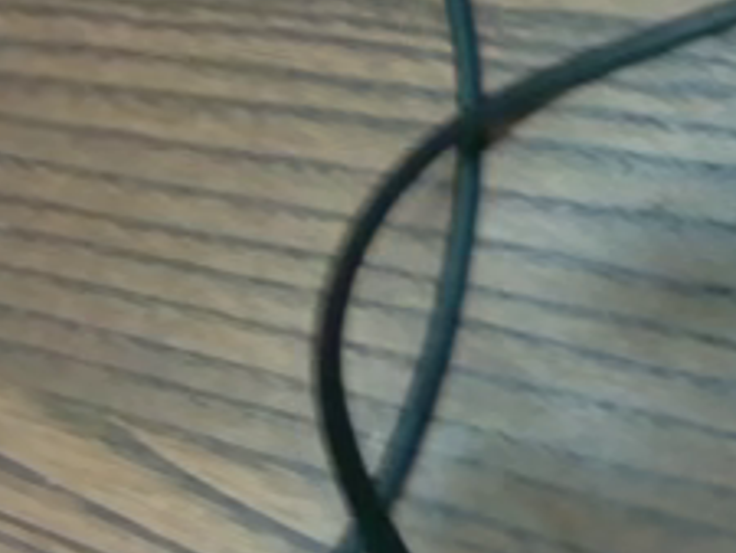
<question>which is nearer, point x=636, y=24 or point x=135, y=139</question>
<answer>Point x=636, y=24</answer>
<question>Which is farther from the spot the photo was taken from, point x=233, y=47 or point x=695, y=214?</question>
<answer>Point x=233, y=47</answer>
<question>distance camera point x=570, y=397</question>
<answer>Approximately 17.1 centimeters</answer>
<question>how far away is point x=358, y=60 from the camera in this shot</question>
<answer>Approximately 18.8 centimeters</answer>
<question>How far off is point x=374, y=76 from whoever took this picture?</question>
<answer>Approximately 18.6 centimeters</answer>
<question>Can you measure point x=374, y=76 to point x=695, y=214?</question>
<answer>Approximately 6.0 centimeters</answer>
